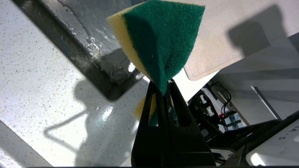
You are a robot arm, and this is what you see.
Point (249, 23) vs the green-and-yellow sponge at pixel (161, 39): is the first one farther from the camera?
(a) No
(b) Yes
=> (b)
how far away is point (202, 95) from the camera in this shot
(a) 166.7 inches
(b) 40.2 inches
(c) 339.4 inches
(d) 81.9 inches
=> (b)
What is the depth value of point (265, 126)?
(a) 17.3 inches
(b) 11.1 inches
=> (a)
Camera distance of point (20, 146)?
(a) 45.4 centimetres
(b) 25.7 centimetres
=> (b)
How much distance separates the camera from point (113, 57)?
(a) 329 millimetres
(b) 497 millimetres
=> (b)
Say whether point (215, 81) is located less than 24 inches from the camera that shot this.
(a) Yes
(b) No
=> (b)
